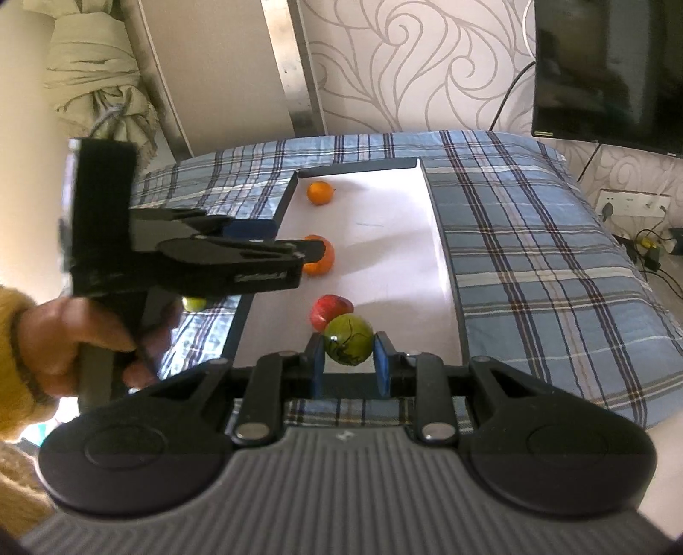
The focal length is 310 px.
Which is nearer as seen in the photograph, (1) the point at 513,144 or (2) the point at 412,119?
(1) the point at 513,144

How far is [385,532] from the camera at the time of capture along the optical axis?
32 mm

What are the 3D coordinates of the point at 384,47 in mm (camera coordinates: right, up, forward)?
(79, 442, 541)

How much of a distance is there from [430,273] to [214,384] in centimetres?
25.8

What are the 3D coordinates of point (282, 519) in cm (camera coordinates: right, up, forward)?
(-0.9, -3.7, 3.3)

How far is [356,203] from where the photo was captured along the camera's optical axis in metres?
0.41

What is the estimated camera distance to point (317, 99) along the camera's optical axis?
628mm

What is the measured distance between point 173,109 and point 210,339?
627 millimetres

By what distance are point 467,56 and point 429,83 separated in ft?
0.35

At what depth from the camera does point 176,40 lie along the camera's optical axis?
0.50m

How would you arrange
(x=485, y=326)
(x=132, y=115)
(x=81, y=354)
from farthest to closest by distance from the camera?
1. (x=132, y=115)
2. (x=485, y=326)
3. (x=81, y=354)

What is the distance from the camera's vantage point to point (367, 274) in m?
0.31

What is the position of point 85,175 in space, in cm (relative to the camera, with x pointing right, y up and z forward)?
(-11.3, 3.8, 9.9)

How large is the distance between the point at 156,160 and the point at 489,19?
33.32 inches

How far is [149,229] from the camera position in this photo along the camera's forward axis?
0.563 feet

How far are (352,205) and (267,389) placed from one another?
0.35m

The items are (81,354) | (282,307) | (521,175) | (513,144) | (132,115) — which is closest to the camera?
(81,354)

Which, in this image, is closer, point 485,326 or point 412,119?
point 485,326

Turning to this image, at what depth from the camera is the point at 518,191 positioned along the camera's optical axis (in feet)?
1.26

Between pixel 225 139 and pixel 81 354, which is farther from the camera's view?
pixel 225 139

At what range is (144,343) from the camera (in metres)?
0.16

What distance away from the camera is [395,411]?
208mm

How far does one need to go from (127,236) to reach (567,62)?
2.330 feet
